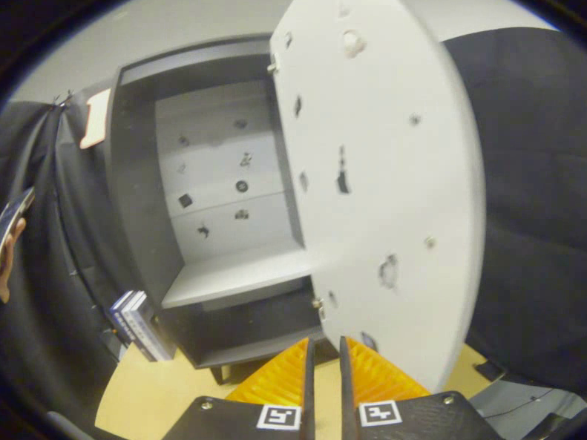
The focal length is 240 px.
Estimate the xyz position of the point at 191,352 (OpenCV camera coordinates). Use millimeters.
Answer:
(-252, 335, 448)

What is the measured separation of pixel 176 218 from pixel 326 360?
62.1cm

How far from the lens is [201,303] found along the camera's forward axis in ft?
2.340

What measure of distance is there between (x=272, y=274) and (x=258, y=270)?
1.92 inches

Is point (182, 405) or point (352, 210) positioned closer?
point (352, 210)

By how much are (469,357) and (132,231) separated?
33.91 inches

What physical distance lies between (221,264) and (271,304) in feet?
0.737

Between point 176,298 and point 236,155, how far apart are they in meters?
0.472

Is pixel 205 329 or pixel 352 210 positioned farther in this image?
pixel 205 329

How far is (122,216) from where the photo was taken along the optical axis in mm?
364

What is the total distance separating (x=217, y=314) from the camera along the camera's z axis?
2.280 feet

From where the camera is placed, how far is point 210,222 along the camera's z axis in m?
0.693

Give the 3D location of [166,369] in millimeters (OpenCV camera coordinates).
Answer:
(-442, 527, 566)

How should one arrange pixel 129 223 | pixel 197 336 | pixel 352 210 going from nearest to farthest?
pixel 352 210 < pixel 129 223 < pixel 197 336

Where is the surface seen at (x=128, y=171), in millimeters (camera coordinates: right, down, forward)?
(-349, -127, 413)

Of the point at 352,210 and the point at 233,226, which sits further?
the point at 233,226

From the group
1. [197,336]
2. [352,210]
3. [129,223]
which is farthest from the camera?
[197,336]

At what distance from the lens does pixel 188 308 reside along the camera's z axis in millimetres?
587

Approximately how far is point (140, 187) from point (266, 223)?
0.388 m

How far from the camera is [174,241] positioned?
639 mm

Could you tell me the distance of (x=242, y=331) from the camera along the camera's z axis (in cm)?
58.6

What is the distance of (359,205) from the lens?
0.239 meters

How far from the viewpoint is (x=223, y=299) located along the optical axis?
730 mm
